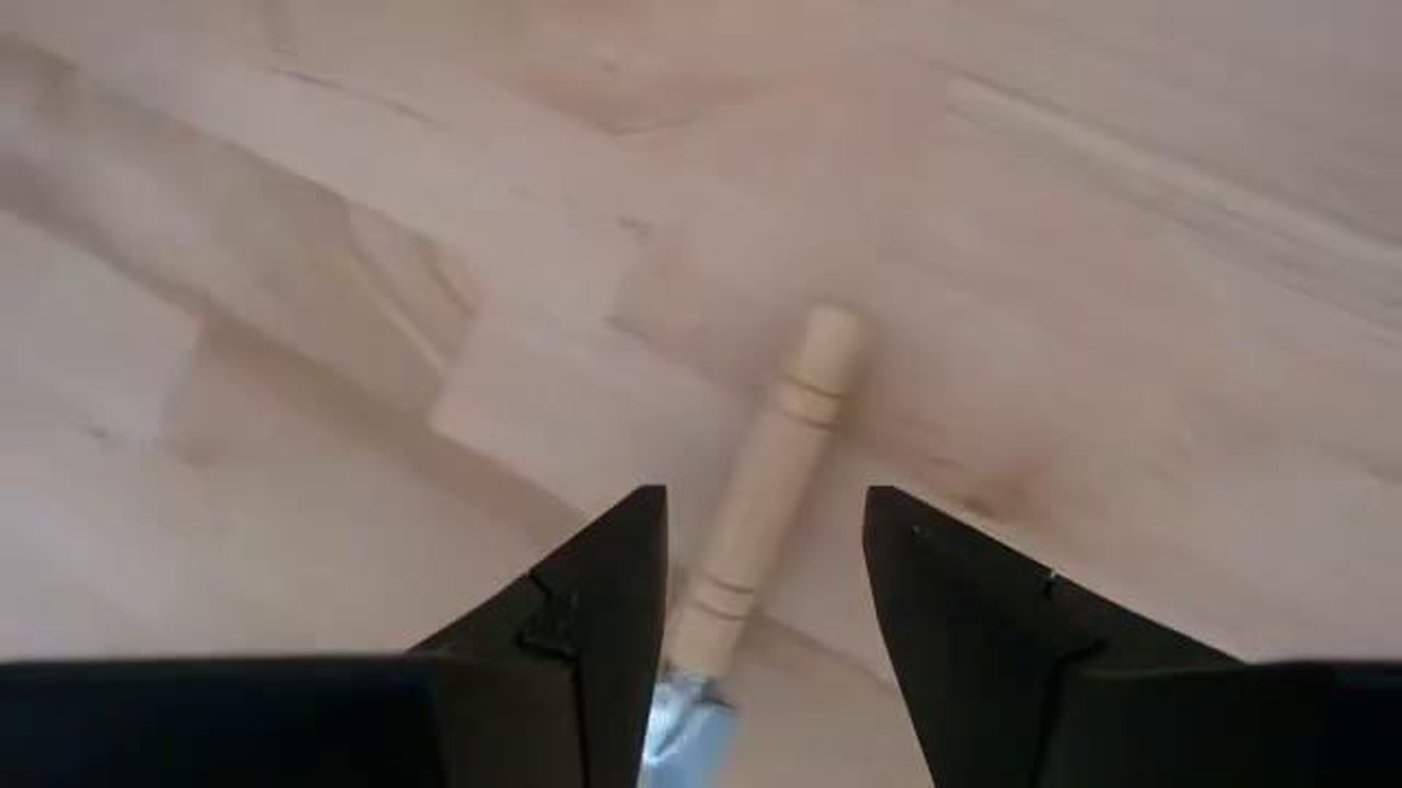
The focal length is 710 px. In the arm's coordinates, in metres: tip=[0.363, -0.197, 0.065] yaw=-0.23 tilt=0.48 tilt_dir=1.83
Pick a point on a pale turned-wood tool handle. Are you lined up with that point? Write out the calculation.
Pale turned-wood tool handle: at (780, 452)
Where the gripper would land: (816, 497)
Offset right in the picture: about -0.007 m
Offset up in the picture: about 0.011 m
Picture right, in the arm's axes = (cos(yaw), sin(yaw)) = (cos(-0.23), sin(-0.23)) = (0.974, -0.228)
Picture up, in the arm's axes = (-sin(yaw), cos(yaw)) = (0.228, 0.974)
Move = offset right * picture right + offset up * picture up = -0.007 * (0.974, -0.228) + 0.011 * (0.228, 0.974) = (-0.004, 0.012) m
Goal = tip + move = (0.363, -0.197) + (-0.004, 0.012) = (0.359, -0.185) m
Distance to move = sqrt((-0.004)^2 + 0.012^2) = 0.013 m
Lined up (within 0.02 m)? 0.013 < 0.02, so yes
